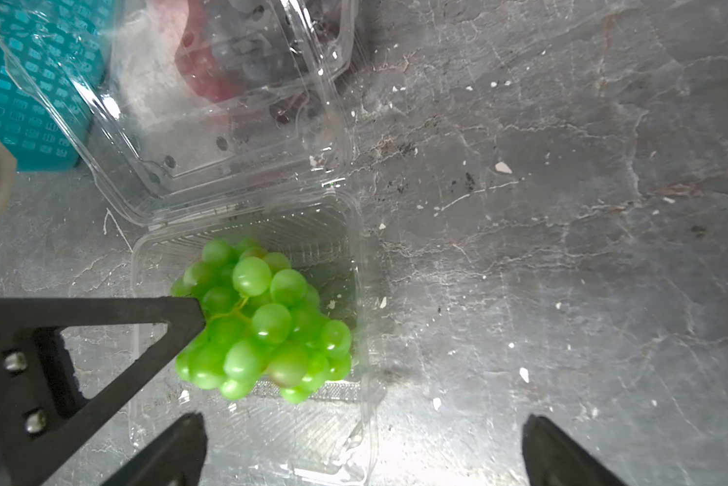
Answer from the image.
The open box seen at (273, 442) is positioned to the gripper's left.
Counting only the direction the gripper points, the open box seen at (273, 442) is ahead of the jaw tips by 8.6 cm.
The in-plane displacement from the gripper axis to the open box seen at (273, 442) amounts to 6.9 cm to the left and 13.3 cm down.
